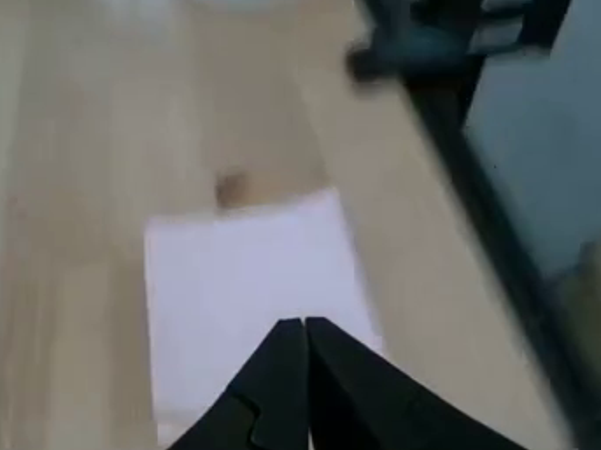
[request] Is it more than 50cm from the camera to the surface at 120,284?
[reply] no
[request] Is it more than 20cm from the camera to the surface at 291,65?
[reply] yes
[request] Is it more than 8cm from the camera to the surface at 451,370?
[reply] yes
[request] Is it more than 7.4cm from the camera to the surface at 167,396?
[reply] yes
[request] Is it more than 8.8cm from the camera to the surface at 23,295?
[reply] yes
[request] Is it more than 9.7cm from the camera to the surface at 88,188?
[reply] yes
